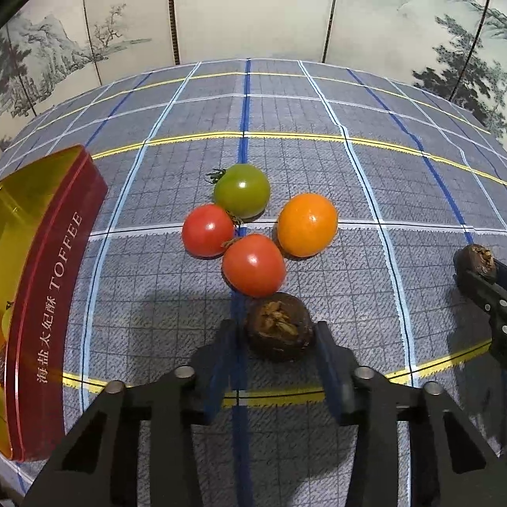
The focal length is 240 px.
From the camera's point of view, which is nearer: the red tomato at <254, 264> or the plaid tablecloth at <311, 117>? red tomato
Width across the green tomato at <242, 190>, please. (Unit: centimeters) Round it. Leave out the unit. 4
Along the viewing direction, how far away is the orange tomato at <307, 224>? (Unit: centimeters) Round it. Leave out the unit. 13
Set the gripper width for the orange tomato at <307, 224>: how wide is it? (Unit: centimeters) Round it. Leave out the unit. 4
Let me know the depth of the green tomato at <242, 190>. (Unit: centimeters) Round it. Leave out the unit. 14
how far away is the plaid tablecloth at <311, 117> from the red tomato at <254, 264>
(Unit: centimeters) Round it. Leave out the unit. 21
